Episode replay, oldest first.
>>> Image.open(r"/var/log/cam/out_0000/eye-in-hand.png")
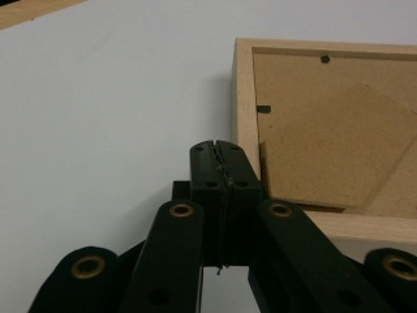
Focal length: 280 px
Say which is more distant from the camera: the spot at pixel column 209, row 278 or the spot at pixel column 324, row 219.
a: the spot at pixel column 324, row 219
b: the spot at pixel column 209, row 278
b
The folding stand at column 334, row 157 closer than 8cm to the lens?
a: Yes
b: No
b
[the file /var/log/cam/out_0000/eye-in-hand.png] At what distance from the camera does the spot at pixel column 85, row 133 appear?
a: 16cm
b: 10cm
a
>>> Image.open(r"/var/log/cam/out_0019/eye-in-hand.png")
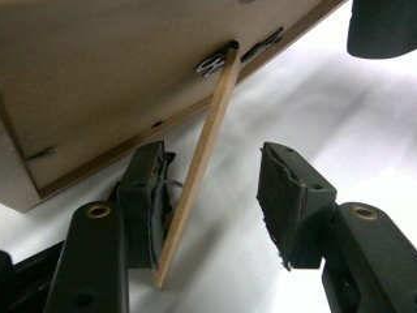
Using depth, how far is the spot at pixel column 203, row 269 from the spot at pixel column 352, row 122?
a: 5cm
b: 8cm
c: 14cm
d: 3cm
c
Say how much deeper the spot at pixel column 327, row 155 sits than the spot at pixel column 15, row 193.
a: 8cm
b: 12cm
a
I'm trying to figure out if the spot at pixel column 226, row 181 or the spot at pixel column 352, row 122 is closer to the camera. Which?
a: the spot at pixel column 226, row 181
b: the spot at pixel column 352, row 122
a
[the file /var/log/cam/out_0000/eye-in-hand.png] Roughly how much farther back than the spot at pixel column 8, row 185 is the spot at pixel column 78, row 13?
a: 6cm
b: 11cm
b
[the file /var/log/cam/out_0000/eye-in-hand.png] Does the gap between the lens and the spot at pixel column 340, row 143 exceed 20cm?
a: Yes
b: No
b
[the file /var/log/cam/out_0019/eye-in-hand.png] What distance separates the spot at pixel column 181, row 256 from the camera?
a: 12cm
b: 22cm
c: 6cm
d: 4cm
a
